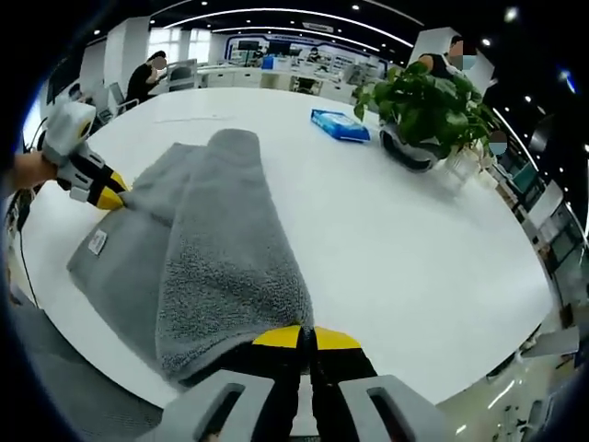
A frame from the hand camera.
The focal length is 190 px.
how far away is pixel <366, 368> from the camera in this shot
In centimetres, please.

6.4

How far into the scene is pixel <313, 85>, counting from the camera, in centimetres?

401.8

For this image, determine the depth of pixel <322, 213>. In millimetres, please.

252

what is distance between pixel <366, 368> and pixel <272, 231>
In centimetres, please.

12.7

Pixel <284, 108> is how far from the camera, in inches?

22.2

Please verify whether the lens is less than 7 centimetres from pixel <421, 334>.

Nope.

